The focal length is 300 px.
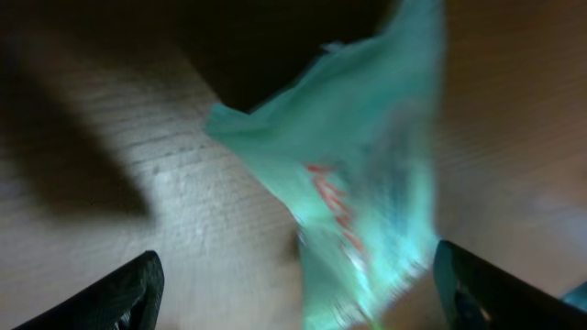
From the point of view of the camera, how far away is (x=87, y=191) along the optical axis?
9.5 cm

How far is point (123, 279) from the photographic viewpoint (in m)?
0.08

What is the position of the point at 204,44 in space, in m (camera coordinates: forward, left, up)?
(0.089, 0.026, 0.036)

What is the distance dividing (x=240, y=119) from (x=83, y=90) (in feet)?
0.15

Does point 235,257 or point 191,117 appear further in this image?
point 235,257

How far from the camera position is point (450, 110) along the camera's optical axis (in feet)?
0.49

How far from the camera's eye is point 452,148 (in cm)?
16.6

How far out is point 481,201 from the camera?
0.682ft

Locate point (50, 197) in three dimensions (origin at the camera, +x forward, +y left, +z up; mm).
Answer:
(91, 74, -10)

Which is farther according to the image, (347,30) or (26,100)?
(347,30)

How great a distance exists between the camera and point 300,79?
0.11 meters

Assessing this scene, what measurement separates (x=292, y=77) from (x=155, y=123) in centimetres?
4.8

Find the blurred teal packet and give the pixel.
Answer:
(367, 174)

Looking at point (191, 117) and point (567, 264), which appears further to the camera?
point (567, 264)

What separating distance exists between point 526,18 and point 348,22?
10.3 centimetres

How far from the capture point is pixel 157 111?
0.304ft

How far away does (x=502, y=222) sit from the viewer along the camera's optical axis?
0.24 metres

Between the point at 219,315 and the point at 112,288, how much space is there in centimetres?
9.2
